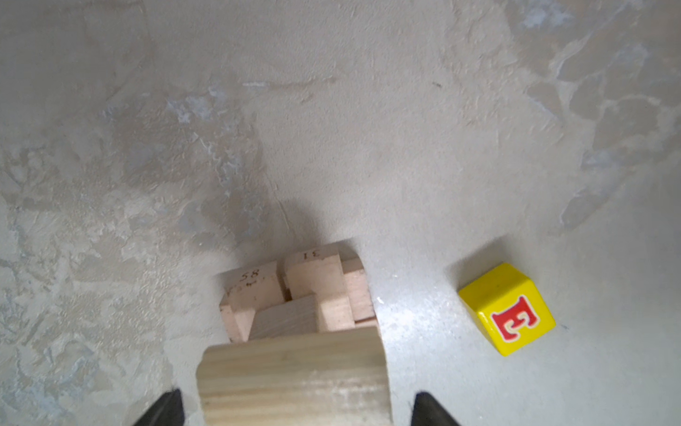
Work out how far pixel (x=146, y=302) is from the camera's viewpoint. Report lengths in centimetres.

around 16.3 cm

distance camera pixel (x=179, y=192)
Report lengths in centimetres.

around 15.1 cm

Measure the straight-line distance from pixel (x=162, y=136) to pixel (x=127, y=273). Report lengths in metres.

around 0.073 m

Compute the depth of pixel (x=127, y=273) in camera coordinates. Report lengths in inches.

around 6.2 in

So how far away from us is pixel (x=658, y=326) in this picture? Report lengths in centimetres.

around 19.6 cm

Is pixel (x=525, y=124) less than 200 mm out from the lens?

yes

